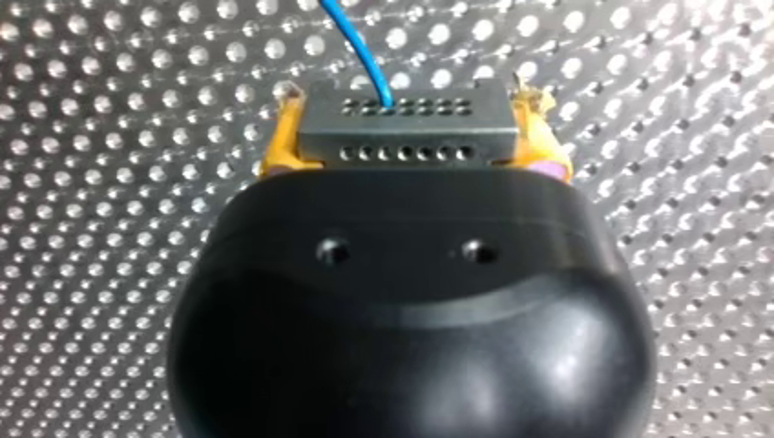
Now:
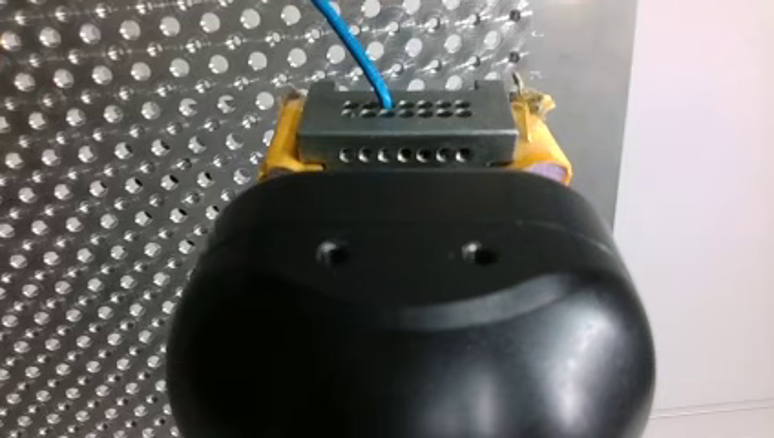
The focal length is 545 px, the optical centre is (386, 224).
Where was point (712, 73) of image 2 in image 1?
out of view
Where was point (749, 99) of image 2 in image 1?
out of view
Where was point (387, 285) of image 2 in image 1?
on the gripper
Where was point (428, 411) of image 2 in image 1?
moved
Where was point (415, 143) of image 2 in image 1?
moved
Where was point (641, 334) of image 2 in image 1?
on the gripper
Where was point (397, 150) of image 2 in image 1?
moved
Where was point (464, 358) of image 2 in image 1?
moved
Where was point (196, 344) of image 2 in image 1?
on the gripper
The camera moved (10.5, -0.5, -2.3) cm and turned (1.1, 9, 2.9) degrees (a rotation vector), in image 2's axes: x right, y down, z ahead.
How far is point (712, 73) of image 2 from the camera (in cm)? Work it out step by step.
Same point in image 1: out of view, so can't triangulate
Depth by eye ≈ 30.9 cm
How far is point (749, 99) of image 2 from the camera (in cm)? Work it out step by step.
Same point in image 1: out of view, so can't triangulate
Depth by eye ≈ 33.0 cm
